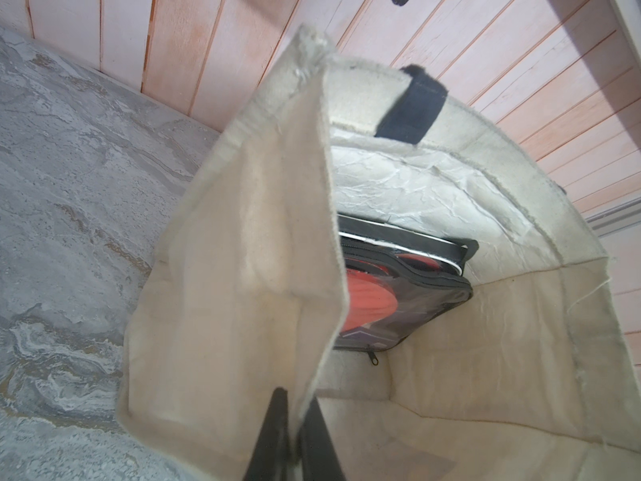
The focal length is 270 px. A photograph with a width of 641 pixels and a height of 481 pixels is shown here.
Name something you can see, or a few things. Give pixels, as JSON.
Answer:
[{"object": "canvas bag", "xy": [248, 271]}]

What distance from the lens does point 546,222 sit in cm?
21.1

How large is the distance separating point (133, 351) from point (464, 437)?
0.306m

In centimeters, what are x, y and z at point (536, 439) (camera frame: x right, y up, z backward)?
(16.4, -14.4, -22.2)

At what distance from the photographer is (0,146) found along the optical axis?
0.221 meters

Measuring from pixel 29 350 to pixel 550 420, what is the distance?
39.7 centimetres

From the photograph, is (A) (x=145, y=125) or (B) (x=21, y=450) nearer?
(B) (x=21, y=450)

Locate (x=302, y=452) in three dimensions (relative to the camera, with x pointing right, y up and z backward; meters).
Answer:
(-0.005, -0.049, -0.066)

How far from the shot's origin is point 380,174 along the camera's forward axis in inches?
6.45

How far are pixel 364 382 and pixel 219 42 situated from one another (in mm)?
434

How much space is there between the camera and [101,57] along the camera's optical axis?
1.033 ft

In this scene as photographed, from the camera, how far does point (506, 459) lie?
0.741 ft

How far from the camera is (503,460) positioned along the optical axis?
22.7 centimetres

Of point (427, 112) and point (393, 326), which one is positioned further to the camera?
point (393, 326)

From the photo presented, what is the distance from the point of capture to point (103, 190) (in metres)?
0.259

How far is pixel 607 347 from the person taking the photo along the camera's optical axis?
21.0cm

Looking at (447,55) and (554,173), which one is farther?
(554,173)
